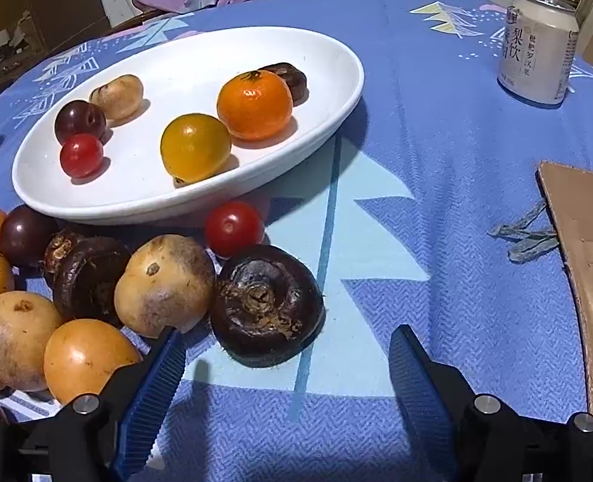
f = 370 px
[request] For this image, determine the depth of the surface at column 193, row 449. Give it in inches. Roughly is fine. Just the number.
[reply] 5
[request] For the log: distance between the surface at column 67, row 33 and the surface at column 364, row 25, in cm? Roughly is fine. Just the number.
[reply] 118
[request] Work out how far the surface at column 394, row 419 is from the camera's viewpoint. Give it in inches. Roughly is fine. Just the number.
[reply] 4
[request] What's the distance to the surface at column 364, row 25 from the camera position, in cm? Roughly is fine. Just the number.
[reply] 38
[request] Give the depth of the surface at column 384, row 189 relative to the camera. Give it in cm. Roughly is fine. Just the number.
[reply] 19
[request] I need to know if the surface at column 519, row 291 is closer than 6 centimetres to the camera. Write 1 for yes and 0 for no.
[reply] 0
